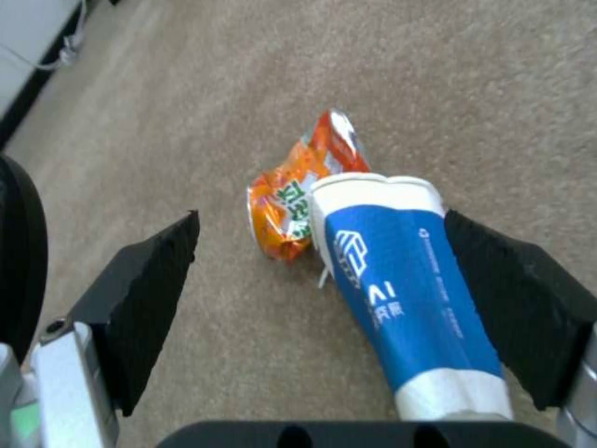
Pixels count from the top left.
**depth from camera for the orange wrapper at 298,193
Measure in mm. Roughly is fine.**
259 mm

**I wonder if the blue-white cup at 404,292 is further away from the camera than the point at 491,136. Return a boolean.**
False

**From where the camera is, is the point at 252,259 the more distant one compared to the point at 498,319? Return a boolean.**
True

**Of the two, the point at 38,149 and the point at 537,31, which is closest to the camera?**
The point at 537,31

